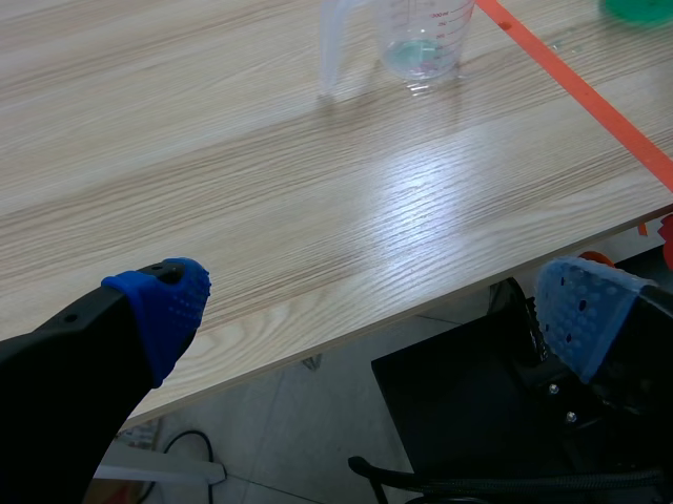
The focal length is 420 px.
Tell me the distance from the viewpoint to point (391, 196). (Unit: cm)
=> 30.2cm
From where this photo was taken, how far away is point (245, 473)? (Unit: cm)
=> 83.1cm
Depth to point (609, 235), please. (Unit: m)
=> 0.280m
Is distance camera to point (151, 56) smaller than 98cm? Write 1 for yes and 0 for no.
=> 1
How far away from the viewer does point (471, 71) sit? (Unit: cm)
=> 35.8cm
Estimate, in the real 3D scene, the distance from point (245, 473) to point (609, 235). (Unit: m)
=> 0.803m
